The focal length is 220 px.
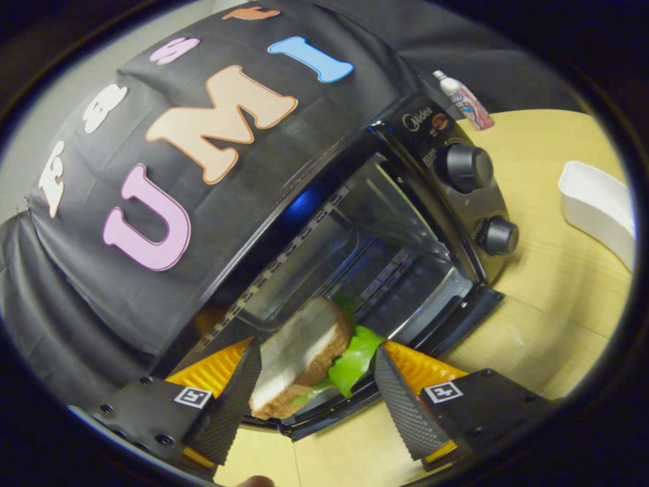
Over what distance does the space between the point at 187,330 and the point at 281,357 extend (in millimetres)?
80

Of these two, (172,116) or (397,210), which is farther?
(172,116)

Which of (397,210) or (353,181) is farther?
(397,210)

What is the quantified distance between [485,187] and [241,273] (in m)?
0.147

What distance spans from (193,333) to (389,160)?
151 mm

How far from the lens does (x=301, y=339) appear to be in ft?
0.481

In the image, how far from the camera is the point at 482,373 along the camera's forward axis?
6.0 centimetres

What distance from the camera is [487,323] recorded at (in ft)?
0.472

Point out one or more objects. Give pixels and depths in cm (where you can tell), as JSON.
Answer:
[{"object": "small bottle", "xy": [464, 100]}, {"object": "dropped door", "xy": [454, 325], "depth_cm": 14.9}, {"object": "white tray", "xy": [599, 206]}]

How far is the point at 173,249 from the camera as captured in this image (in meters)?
0.529

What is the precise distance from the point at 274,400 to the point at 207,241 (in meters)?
0.539

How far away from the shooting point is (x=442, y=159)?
0.343 ft

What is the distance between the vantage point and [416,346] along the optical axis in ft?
0.516

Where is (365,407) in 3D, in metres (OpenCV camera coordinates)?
(0.042, 0.182, 0.156)

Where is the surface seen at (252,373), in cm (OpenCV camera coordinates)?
(-4.2, 8.7, 10.4)

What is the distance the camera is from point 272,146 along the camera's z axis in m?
0.533

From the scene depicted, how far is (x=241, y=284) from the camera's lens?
10.0cm

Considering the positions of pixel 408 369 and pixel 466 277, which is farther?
pixel 466 277
